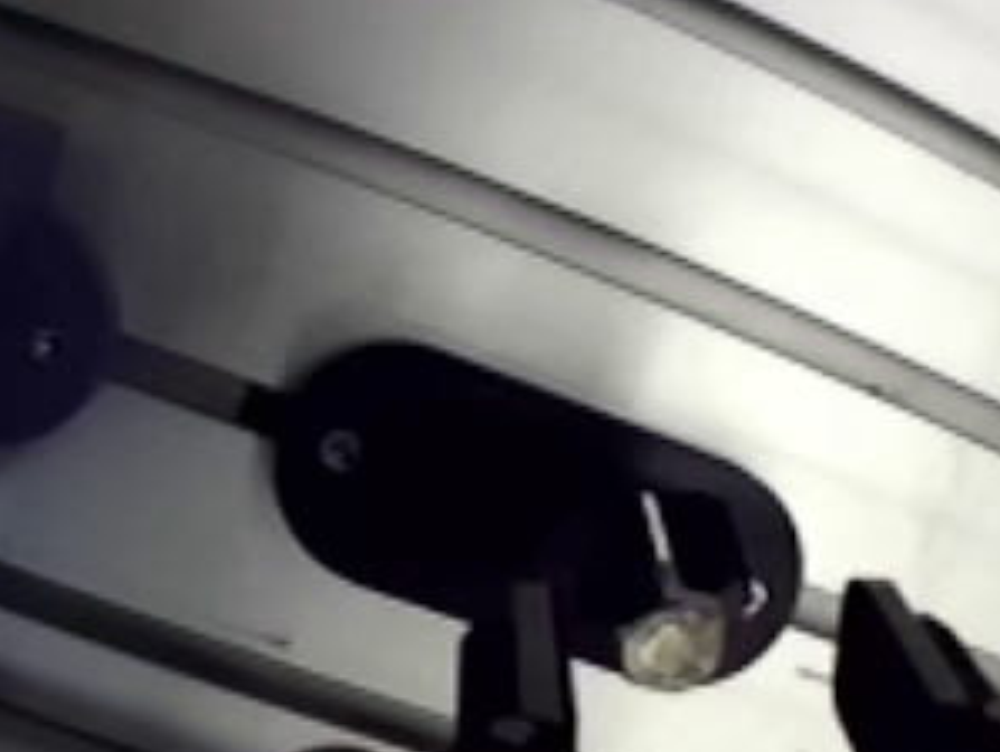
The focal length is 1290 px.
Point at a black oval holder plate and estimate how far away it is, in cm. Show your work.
Location: (461, 481)
Edges: (277, 420), (787, 616)
Size in the image = √((787 − 277)² + (616 − 420)²) = 546 px
Actual size ≈ 10.3 cm
Depth = focal length × actual size ÷ size in the image = 1290 × 10.3 ÷ 546 = 24.3 cm
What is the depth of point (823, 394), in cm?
24.7
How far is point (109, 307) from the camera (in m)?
0.223
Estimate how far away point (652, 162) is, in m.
0.233
